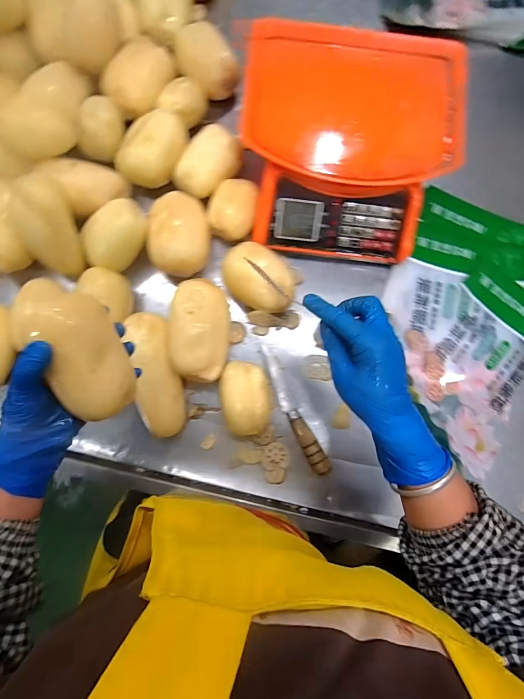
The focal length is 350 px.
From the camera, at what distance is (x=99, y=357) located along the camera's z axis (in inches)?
12.57

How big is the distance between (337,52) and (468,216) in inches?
12.73

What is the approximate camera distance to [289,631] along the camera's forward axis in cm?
17.8

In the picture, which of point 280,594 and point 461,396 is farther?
point 461,396

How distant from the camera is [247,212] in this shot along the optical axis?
0.502 m

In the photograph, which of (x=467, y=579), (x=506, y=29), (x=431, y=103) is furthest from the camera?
(x=506, y=29)

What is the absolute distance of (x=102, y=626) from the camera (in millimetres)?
181

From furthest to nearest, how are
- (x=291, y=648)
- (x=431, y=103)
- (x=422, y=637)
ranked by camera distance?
(x=431, y=103) → (x=422, y=637) → (x=291, y=648)

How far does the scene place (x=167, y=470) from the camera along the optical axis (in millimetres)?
517

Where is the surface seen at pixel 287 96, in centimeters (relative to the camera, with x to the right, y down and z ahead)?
(3.4, -34.3, 47.0)

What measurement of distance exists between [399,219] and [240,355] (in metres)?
0.306

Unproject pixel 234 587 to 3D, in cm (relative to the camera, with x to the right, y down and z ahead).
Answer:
(-1.5, 13.1, 19.0)

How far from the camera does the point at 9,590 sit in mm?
273

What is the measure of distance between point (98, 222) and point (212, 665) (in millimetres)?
498

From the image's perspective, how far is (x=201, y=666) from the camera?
0.152 metres

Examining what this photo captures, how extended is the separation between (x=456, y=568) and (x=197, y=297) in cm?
40.4

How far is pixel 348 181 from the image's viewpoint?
0.488 meters

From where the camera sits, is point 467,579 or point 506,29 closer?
point 467,579

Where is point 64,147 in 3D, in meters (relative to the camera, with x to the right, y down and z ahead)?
(-0.290, -0.296, 0.506)

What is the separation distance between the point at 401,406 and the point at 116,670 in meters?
0.270

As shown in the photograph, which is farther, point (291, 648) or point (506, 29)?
point (506, 29)

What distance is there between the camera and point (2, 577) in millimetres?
275

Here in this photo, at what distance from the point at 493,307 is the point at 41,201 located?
667 mm
